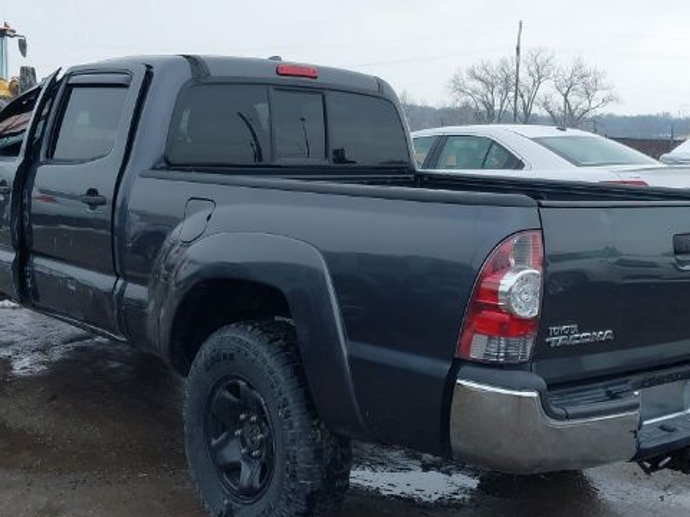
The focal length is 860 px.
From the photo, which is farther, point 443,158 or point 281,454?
point 443,158

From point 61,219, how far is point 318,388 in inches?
83.1

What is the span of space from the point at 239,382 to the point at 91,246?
1.33 metres

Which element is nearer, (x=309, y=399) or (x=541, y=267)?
(x=541, y=267)

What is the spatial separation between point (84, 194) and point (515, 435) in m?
2.62

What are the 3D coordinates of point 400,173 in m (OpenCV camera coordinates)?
(0.33, -0.51, 5.14)

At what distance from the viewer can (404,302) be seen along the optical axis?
2762 millimetres

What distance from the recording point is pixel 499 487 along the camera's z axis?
4128 mm

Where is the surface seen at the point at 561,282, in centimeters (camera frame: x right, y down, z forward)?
(66, 7, 266)

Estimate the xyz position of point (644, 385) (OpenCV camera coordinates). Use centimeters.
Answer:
(102, 43, 294)

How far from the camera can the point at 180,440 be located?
4.62 metres

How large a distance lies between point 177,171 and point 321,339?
1358mm

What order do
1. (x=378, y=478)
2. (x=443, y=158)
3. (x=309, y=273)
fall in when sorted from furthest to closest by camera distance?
(x=443, y=158) → (x=378, y=478) → (x=309, y=273)

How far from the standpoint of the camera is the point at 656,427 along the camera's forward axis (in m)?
2.93

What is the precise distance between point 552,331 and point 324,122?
2378 millimetres

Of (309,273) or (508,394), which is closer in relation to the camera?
(508,394)

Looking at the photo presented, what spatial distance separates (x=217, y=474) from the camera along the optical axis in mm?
3524

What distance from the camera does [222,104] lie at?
4254mm

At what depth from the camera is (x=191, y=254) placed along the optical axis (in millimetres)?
3459

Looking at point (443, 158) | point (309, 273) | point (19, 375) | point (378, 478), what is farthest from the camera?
point (443, 158)

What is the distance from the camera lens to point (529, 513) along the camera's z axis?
12.7 feet

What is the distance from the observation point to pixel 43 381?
18.2ft

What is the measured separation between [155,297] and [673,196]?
2.22 metres
